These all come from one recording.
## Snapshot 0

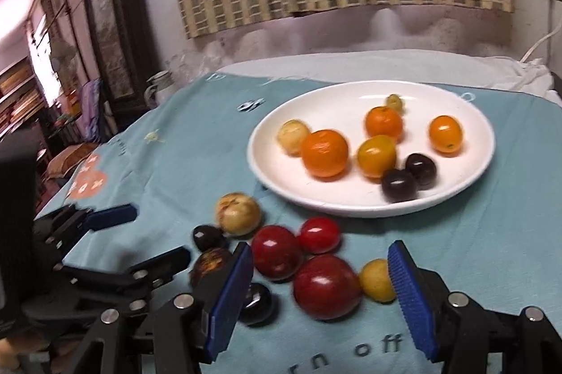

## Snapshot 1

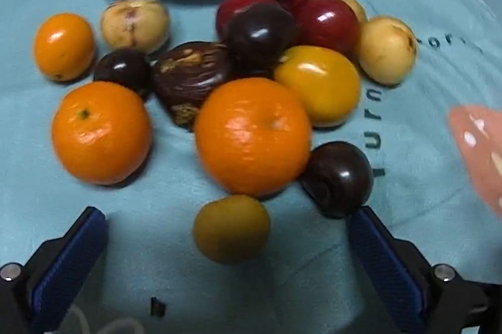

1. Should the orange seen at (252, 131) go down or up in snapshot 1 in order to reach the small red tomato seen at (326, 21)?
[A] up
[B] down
A
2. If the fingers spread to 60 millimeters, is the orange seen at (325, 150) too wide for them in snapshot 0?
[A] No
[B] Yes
A
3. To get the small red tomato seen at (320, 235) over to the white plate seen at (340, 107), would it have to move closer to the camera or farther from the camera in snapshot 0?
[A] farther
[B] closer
A
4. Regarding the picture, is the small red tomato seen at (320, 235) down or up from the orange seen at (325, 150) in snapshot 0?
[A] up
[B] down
B
